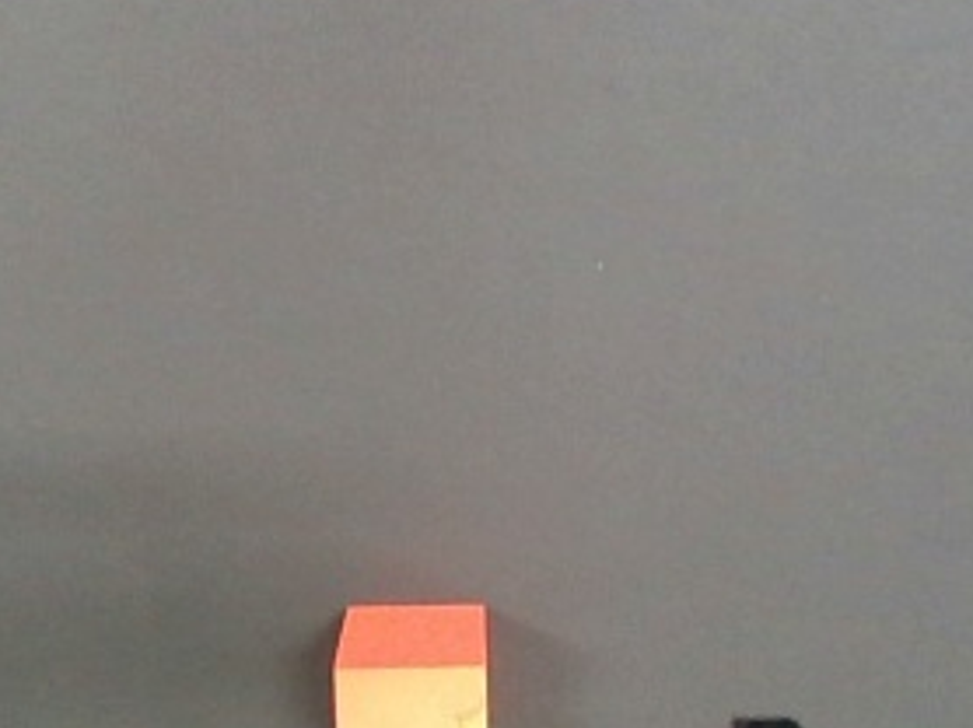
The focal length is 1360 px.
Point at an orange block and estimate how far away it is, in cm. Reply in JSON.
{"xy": [411, 659], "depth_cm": 54.4}
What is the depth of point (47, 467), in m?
0.59
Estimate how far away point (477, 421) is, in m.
0.57
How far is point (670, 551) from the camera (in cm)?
57.9
